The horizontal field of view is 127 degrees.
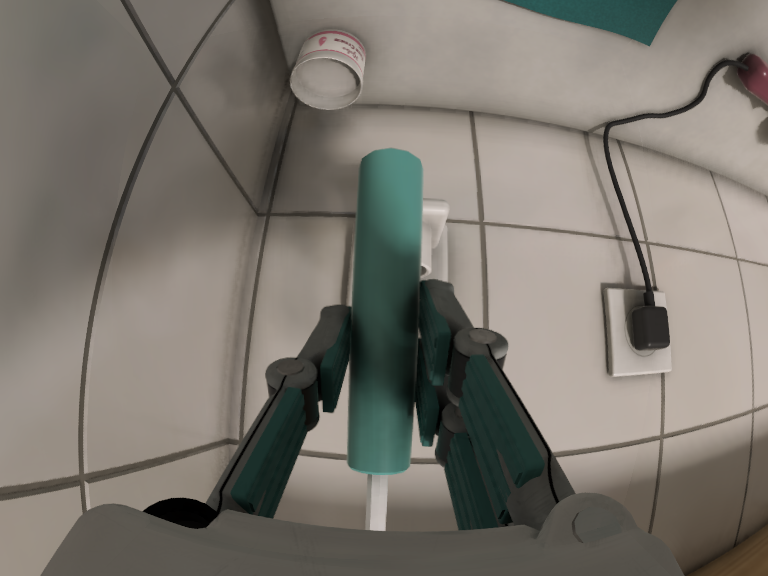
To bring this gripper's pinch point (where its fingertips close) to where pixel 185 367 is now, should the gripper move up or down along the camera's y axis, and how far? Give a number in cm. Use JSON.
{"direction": "down", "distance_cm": 2.9}

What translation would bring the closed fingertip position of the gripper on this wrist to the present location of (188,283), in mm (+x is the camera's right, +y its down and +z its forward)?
(-125, -25, 69)

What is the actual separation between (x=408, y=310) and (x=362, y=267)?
2.4 centimetres

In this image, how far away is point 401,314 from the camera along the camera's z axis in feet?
0.405

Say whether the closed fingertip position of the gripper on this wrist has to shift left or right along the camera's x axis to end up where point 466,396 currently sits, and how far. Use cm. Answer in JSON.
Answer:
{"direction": "right", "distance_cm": 2.0}

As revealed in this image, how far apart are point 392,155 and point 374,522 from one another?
0.147 m

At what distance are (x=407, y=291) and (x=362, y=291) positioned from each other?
17 mm

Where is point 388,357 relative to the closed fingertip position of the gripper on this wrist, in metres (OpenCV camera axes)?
(0.002, 0.002, -0.010)

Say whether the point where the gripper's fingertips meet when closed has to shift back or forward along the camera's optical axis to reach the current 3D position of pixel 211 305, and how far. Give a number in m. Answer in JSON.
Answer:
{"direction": "forward", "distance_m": 0.102}

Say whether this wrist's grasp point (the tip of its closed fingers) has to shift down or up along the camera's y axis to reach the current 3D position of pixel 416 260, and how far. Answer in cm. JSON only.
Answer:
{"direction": "up", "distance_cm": 3.3}

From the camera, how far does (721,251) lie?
0.989 ft

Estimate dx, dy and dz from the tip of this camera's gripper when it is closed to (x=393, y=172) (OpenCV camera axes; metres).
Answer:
(0.004, -0.070, 0.008)

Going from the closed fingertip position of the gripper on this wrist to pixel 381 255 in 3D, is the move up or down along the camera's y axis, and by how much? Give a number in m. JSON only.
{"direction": "up", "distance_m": 0.035}

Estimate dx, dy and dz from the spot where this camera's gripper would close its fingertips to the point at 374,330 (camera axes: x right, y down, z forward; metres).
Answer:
(-0.003, -0.008, -0.007)

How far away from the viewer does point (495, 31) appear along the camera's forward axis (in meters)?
0.236

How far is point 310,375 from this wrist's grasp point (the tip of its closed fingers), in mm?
42

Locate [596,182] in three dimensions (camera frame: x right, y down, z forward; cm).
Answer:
(23.6, -11.7, 32.2)

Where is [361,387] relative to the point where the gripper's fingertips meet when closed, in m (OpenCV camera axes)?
(-0.008, 0.012, -0.011)

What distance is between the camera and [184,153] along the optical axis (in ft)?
0.578

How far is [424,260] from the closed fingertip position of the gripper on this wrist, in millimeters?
105
